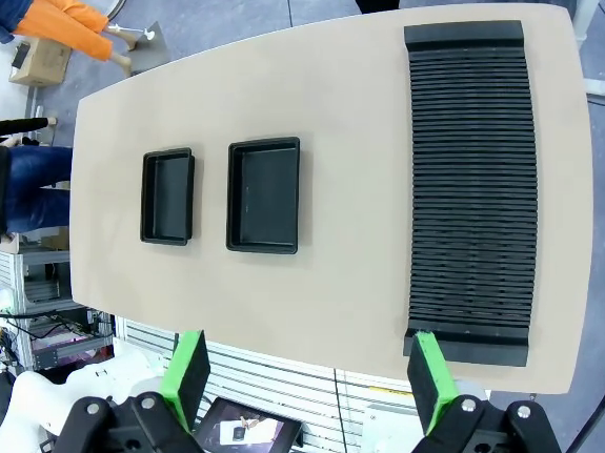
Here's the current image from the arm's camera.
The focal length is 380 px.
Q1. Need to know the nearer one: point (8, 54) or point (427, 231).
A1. point (427, 231)

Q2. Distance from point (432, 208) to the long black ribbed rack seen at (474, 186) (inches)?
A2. 2.6

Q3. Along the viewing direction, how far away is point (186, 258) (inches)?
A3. 28.9

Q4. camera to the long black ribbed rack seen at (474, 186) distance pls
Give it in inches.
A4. 18.9

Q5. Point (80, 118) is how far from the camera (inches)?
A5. 36.6

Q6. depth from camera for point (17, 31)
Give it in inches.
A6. 53.2

